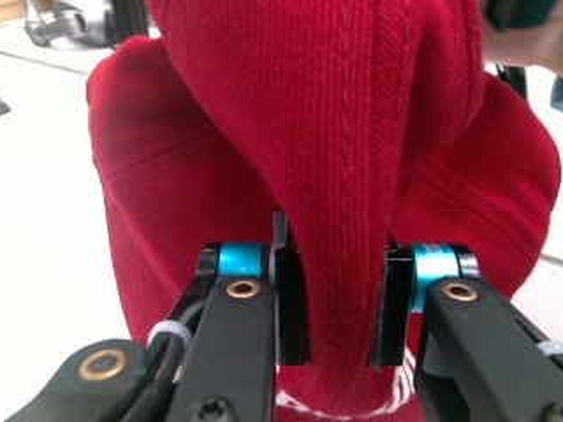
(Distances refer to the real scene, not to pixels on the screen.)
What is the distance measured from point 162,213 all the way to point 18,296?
0.228m

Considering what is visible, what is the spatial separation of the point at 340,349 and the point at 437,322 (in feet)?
0.076

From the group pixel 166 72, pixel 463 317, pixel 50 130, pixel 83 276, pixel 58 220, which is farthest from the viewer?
pixel 50 130

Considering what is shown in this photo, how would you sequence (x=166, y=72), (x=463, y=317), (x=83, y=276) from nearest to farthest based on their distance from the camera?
(x=463, y=317), (x=166, y=72), (x=83, y=276)

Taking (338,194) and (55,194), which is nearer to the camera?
(338,194)

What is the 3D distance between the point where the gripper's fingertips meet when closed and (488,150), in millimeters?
56

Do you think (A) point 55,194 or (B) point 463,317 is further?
(A) point 55,194

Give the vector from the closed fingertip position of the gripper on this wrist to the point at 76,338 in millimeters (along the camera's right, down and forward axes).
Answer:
(-146, 76, 136)

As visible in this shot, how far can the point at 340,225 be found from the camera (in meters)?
0.075

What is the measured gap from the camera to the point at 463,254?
8.2 centimetres

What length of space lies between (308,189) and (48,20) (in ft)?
8.161

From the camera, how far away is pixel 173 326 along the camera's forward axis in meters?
0.069

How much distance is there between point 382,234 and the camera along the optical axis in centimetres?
7.6

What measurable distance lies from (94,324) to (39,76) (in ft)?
6.698

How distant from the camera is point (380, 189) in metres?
0.074

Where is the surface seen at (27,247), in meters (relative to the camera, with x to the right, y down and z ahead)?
(-0.200, 0.029, 0.304)

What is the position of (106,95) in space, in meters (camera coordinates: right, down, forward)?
(-0.047, -0.031, 0.104)

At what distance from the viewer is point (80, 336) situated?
0.249 m

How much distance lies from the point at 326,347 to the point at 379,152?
0.143 ft

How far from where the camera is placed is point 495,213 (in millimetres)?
112

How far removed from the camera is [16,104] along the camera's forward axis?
1.620 metres

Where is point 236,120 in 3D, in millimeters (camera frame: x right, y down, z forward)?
(-9, -19, 79)

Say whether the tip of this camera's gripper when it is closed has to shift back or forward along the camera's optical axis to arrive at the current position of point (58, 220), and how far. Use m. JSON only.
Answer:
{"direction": "forward", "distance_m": 0.216}

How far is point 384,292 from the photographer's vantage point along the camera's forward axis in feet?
0.269

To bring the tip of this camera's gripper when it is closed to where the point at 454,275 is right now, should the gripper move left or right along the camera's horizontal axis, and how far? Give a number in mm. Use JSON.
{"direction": "right", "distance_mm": 24}

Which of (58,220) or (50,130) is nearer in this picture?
(58,220)
